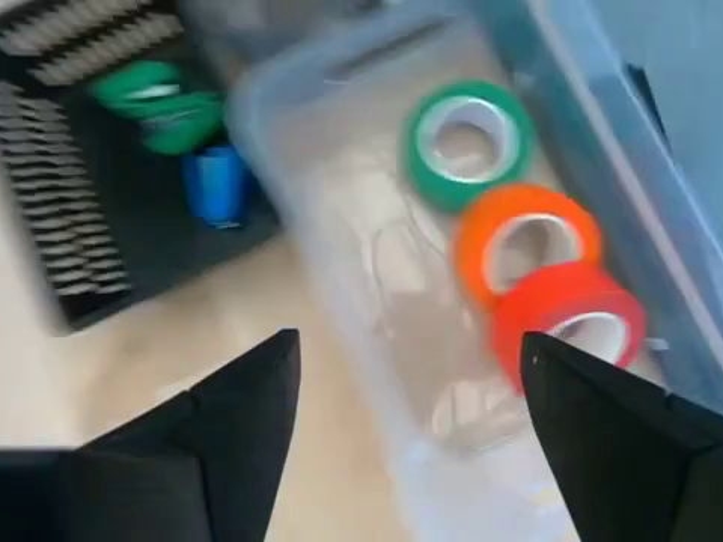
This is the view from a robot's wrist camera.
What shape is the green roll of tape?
The green roll of tape is ring-shaped, with a round hole in the middle.
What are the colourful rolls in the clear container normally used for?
sticking or sealing things
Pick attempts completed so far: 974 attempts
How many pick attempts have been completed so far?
974 pick attempts have been completed so far.
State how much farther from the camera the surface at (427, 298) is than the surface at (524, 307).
roughly 0.049m
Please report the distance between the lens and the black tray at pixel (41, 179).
roughly 0.238m
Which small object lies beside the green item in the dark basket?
a blue object
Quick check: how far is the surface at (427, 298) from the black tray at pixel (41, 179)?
roughly 0.199m
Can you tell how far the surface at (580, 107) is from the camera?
roughly 0.229m
